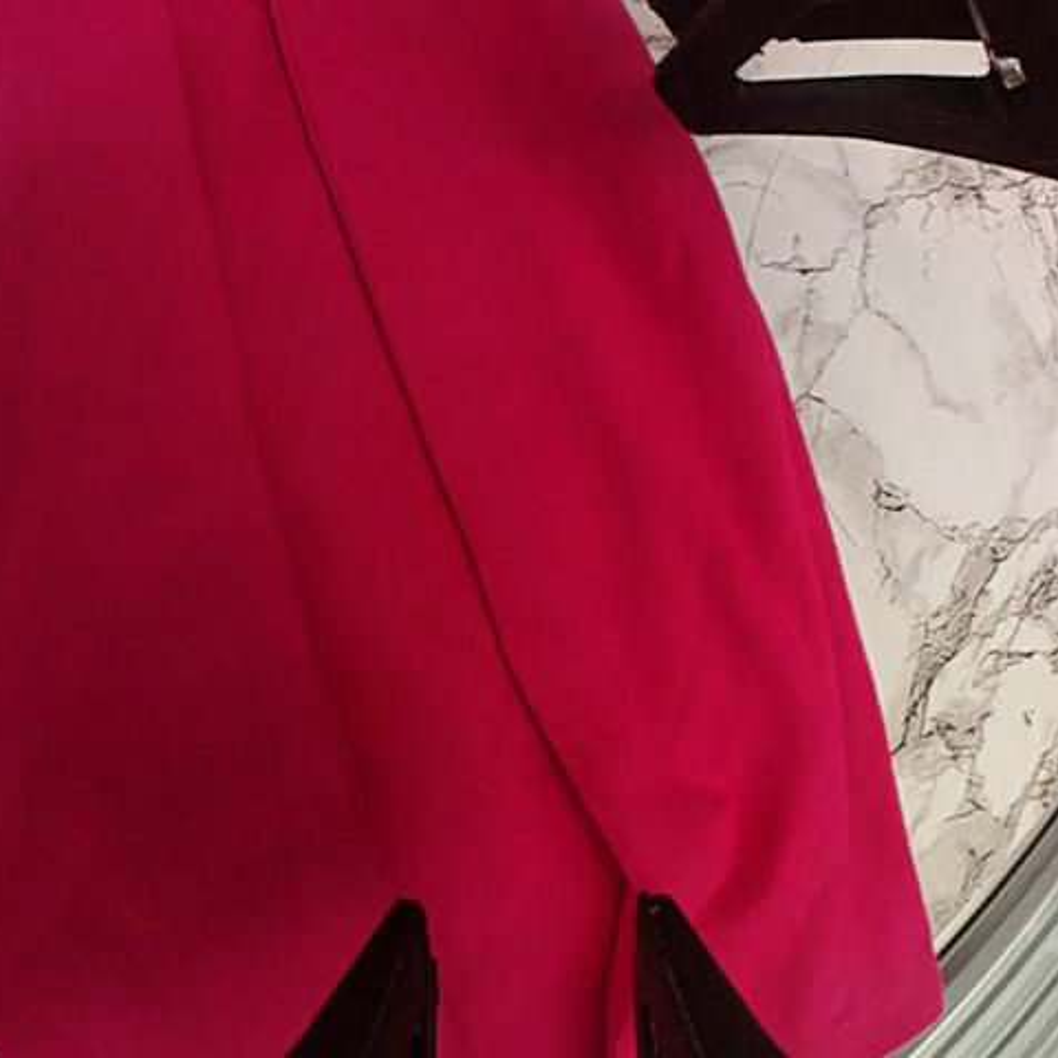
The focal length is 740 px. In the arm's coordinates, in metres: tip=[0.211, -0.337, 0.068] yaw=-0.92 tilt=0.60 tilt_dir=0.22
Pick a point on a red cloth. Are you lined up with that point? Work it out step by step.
Red cloth: at (325, 523)
Spot straight below the gripper: (461, 828)
Offset right in the picture: about -0.028 m
Offset up in the picture: about 0.064 m
Picture right, in the arm's axes = (cos(yaw), sin(yaw)) = (cos(-0.92), sin(-0.92)) = (0.606, -0.796)
Picture up, in the arm's axes = (-sin(yaw), cos(yaw)) = (0.796, 0.606)
Move = offset right * picture right + offset up * picture up = -0.028 * (0.606, -0.796) + 0.064 * (0.796, 0.606) = (0.034, 0.061) m
Goal = tip + move = (0.211, -0.337) + (0.034, 0.061) = (0.245, -0.276) m
Length of the move = sqrt(0.034^2 + 0.061^2) = 0.070 m
Lined up (within 0.02 m)? 0.070 >= 0.02, so no
